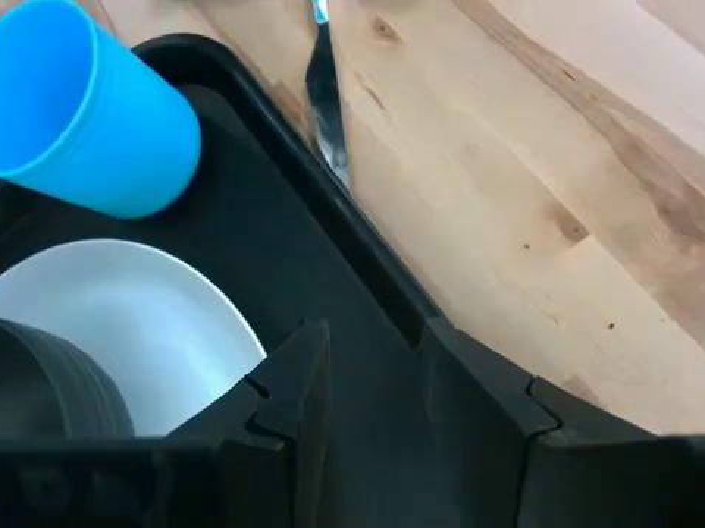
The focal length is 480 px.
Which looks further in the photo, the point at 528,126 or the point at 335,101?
the point at 335,101

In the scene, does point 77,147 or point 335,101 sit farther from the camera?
point 335,101

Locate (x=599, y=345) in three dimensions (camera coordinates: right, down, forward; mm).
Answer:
(105, 34, 204)

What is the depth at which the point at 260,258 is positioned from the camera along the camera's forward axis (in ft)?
0.845

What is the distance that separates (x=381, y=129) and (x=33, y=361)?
21.2 cm

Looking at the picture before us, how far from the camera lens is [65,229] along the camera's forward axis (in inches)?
11.94

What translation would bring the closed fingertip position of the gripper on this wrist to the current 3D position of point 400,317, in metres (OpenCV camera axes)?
(0.014, 0.007, 0.117)

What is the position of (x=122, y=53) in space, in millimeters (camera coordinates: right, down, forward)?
(-105, -96, 213)

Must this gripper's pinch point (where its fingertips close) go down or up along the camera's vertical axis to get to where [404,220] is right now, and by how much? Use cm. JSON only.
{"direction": "up", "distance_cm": 3.9}

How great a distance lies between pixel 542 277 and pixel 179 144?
19.2 centimetres

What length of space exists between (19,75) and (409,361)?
239mm

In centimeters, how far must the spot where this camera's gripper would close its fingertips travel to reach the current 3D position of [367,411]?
12.8

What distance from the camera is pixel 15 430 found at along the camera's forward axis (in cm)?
25.1

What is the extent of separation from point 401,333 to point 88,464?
7.87 inches

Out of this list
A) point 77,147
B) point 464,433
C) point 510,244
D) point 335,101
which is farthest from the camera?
point 335,101

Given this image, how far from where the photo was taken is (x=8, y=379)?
23.9cm

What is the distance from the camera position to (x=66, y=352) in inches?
8.34

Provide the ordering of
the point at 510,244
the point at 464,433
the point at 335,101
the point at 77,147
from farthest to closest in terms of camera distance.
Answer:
the point at 335,101
the point at 510,244
the point at 77,147
the point at 464,433

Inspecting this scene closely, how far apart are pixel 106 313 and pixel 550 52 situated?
27.9cm

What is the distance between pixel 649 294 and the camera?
202 millimetres

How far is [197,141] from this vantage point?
0.264 m

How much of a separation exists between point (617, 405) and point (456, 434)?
0.147 meters

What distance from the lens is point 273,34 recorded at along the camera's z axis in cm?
28.4

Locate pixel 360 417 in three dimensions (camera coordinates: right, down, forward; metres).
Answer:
(0.004, 0.073, 0.227)

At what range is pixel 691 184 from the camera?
0.205 metres

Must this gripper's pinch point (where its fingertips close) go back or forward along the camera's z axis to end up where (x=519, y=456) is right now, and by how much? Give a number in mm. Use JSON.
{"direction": "back", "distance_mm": 45}
